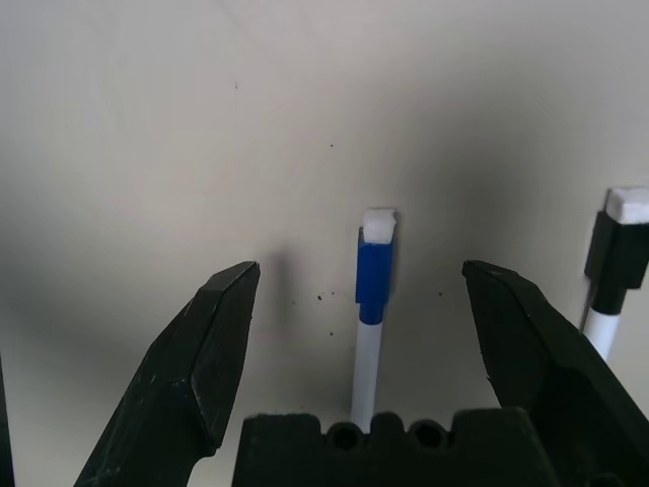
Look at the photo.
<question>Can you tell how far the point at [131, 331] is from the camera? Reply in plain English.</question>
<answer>The point at [131, 331] appears at a camera distance of 156 millimeters.</answer>
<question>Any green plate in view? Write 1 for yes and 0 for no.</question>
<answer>0</answer>
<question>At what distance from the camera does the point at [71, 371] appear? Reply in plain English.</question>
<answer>The depth of the point at [71, 371] is 171 millimeters.</answer>
